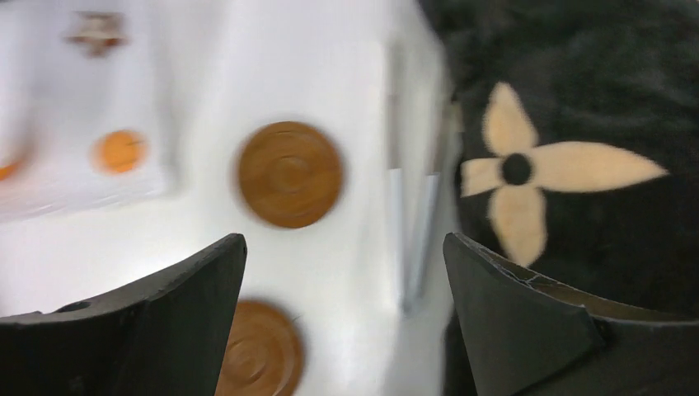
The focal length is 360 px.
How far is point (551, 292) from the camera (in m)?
0.084
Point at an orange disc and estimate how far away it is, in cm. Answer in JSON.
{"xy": [122, 144], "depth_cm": 34.3}
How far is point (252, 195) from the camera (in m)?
0.352
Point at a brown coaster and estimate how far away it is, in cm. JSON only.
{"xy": [289, 167], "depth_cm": 36.1}
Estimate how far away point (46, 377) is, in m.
0.055
